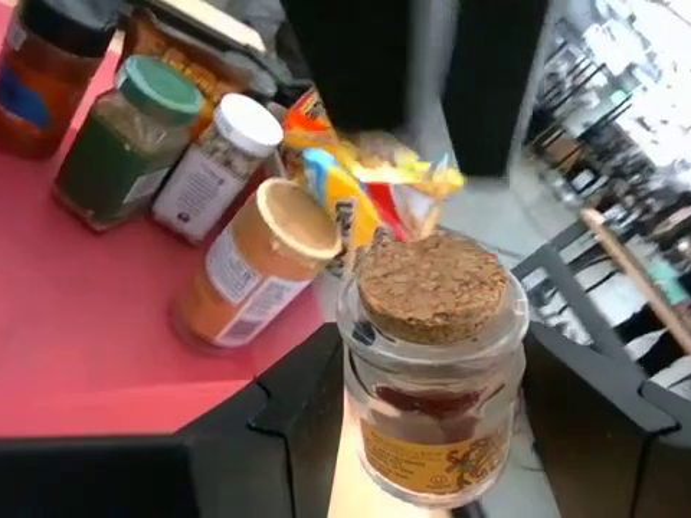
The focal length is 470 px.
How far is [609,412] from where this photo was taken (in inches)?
2.50

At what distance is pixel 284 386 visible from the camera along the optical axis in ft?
0.24

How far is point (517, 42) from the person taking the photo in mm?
113

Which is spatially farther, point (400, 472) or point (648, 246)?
point (648, 246)

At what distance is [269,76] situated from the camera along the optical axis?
368 mm

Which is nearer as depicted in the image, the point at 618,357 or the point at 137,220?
the point at 137,220

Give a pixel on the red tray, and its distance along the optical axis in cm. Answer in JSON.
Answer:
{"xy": [52, 346], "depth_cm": 25.4}

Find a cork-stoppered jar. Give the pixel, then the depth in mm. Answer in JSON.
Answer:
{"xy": [435, 366], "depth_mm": 81}

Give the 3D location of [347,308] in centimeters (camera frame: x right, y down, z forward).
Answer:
(0.1, 1.0, 9.5)

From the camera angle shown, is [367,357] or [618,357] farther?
[618,357]

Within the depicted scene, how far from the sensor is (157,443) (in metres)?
0.04

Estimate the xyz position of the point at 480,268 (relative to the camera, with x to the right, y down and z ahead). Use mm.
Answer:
(28, 2, 94)

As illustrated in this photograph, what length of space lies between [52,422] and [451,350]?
228 mm

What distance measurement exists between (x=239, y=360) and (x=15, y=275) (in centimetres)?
13.6

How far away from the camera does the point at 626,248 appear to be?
212.3cm

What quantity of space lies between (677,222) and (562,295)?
777mm

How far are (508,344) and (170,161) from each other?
0.919 ft

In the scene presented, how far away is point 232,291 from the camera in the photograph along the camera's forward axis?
285mm

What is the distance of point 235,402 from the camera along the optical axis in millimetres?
68
